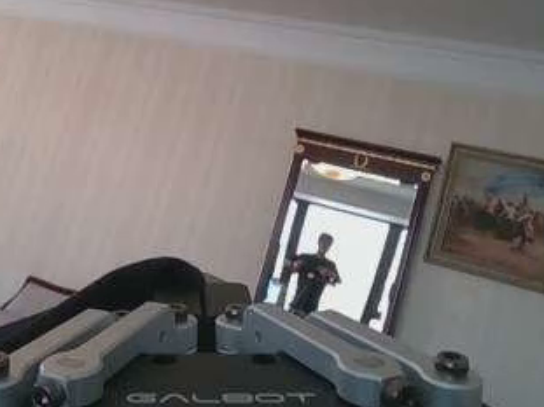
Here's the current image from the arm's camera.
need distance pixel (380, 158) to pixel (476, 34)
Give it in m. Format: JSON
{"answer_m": 0.74}
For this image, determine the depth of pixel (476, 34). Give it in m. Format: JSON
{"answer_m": 3.35}
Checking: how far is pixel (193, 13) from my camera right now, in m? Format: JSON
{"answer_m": 3.98}
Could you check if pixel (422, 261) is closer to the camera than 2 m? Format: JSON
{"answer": false}
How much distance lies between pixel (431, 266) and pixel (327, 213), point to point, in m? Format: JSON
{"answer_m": 0.54}
